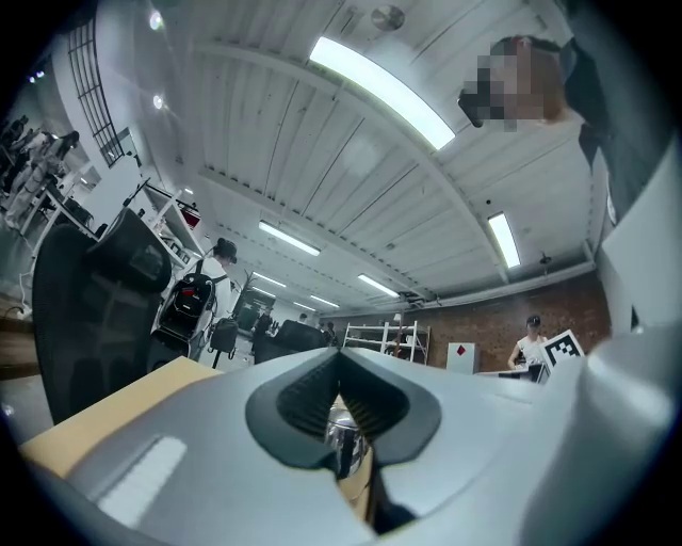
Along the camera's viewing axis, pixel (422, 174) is 1.1m out.
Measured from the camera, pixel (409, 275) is 2.6m away.
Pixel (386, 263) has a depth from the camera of 2.5m.
